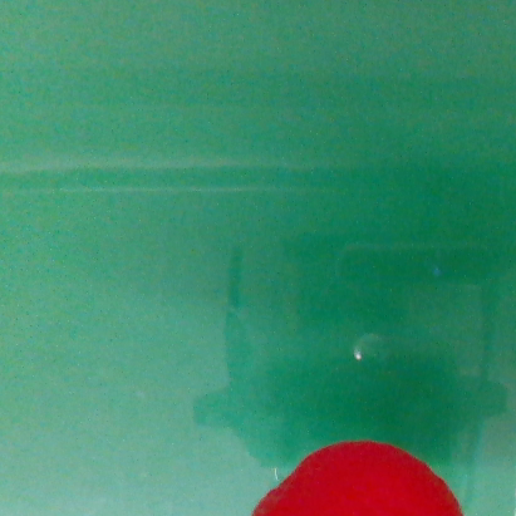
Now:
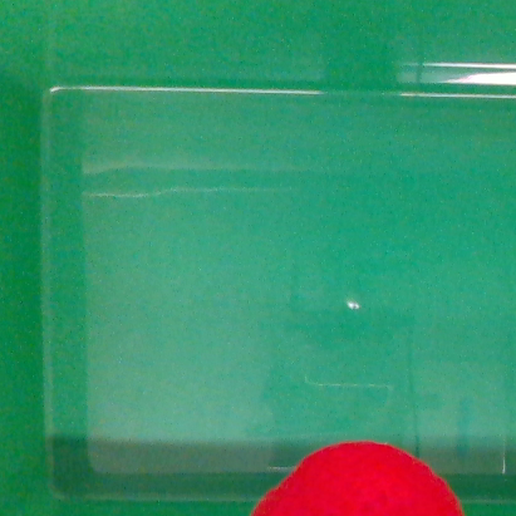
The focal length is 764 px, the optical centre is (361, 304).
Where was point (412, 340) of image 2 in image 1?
out of view
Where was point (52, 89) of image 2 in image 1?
out of view
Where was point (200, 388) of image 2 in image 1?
out of view
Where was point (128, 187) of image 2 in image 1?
out of view
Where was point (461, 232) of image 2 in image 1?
out of view
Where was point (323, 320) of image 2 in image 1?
out of view
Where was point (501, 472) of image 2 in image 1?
out of view
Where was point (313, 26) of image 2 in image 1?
out of view
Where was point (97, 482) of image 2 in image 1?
out of view
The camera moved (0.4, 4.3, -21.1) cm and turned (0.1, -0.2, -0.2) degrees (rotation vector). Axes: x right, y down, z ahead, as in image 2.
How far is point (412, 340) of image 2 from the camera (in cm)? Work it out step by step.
Same point in image 1: out of view, so can't triangulate
Depth by eye ~ 29.0 cm
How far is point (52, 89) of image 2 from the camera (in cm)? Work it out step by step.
Same point in image 1: out of view, so can't triangulate
Depth by eye ~ 27.7 cm
